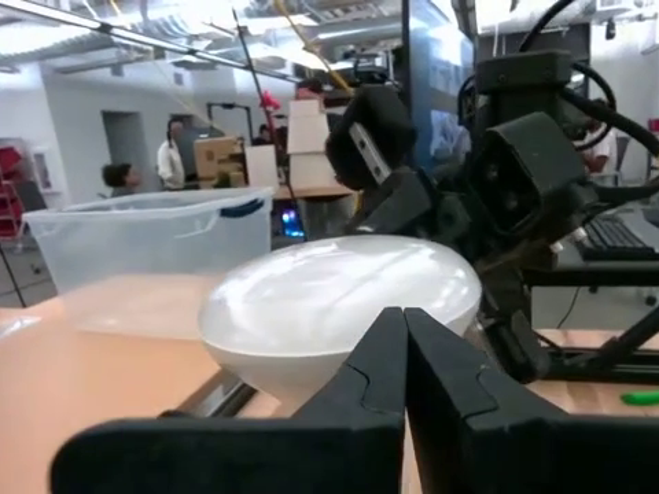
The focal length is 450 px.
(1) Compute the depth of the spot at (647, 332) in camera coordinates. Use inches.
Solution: 22.0 inches
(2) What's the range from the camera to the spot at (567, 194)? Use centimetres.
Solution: 20.7 centimetres
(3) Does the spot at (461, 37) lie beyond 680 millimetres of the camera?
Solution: Yep
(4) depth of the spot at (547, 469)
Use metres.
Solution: 0.039 metres
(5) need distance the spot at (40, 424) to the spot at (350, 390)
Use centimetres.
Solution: 67.5 centimetres
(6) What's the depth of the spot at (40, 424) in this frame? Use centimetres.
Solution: 59.2 centimetres
